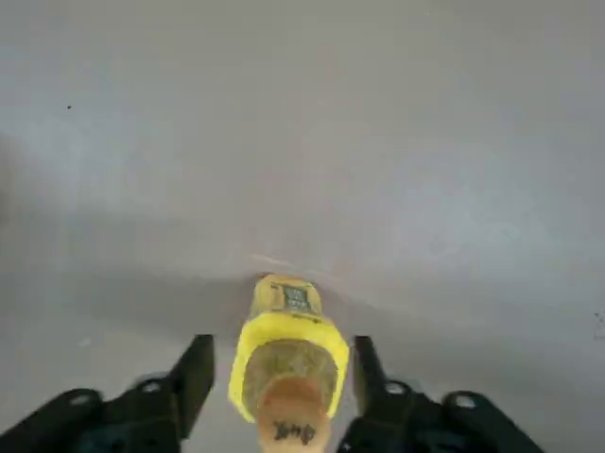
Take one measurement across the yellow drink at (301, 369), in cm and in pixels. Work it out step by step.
Real size: about 5.5 cm
Endpoints: (234, 354), (345, 379)
Apparent size = sqrt((345 - 234)^2 + (379 - 354)^2) = 114 px
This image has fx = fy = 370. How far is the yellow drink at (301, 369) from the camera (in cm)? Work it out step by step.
Distance from the camera = focal length * real size / apparent size = 370 * 5.5 / 114 = 17.9 cm
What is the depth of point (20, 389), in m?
0.347
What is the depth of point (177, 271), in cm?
35.2
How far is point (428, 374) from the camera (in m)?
0.371
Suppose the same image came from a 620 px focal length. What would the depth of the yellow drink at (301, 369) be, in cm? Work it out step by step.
Distance from the camera = focal length * real size / apparent size = 620 * 5.5 / 114 = 29.9 cm
